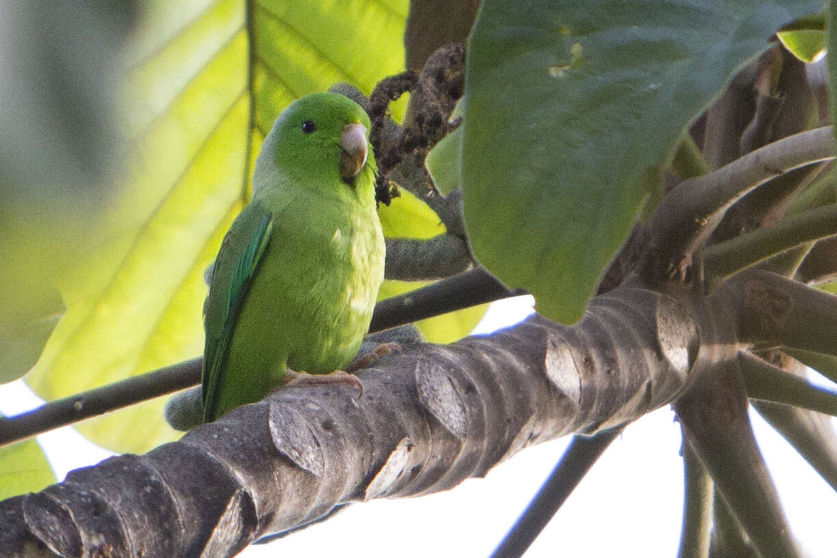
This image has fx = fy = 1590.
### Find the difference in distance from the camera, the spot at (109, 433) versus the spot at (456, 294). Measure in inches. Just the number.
5.3

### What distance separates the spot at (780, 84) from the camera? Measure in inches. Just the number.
20.4

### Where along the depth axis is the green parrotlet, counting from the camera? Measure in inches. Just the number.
19.6

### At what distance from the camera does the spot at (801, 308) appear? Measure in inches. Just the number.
18.5

